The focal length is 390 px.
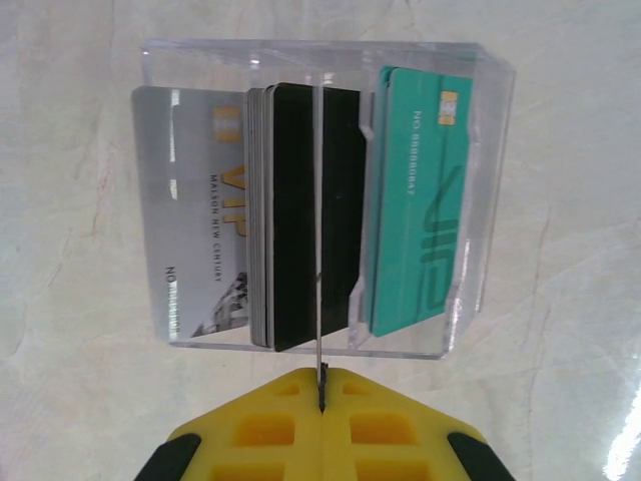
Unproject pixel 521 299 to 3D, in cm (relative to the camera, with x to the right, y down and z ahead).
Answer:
(9.0, 2.5, 17.2)

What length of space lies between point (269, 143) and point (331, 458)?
0.280ft

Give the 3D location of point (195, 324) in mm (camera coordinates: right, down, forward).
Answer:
(-43, 30, 141)

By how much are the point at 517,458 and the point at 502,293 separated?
87mm

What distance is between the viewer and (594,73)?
145mm

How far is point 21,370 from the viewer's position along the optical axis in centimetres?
26.0

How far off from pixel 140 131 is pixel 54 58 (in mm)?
125

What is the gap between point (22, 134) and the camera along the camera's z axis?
8.33 inches

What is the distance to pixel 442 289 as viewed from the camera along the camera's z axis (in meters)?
0.154

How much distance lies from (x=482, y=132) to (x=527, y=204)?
0.120ft

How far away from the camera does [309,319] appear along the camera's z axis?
0.136 metres

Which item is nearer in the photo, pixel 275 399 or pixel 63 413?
pixel 275 399

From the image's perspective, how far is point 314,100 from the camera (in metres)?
0.118

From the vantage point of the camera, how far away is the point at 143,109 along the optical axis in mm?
117

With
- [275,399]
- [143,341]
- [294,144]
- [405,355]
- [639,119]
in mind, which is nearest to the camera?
[275,399]

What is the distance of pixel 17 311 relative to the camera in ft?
0.810

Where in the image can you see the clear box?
(481, 120)

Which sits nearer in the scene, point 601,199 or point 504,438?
point 601,199
